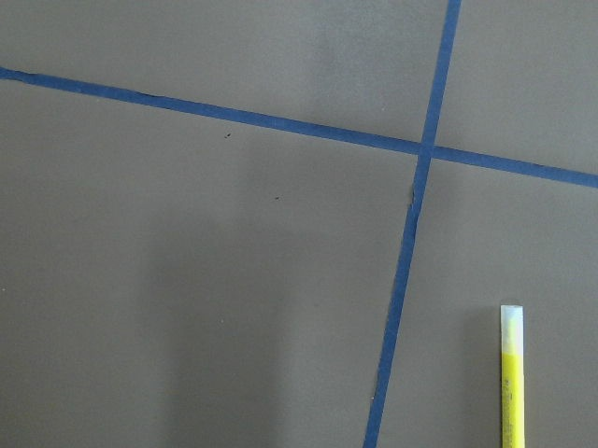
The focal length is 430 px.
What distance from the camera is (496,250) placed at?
1.122 feet

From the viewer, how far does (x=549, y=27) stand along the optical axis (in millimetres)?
348

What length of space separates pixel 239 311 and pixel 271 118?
0.16m

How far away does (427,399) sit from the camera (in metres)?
0.34

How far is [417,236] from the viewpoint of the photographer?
0.34 meters

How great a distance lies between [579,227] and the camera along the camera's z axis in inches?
13.41

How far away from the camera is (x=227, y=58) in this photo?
356 mm

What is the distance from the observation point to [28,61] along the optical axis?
36.2 cm

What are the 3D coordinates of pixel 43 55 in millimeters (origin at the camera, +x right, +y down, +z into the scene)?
(-216, -141, 361)

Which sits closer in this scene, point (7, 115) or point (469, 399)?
point (469, 399)

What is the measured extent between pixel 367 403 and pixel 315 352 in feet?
0.19

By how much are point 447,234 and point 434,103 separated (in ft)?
0.35

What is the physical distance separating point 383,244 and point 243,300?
12.1cm

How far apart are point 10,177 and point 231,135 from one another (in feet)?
0.61

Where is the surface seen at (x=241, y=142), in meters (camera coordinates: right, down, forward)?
(-0.048, -0.066, 0.352)

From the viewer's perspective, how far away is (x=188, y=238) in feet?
1.15

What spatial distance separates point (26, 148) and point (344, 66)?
0.27m

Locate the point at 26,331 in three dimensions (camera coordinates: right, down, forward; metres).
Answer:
(-0.223, 0.089, 0.352)

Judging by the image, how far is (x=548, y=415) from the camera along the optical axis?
335mm
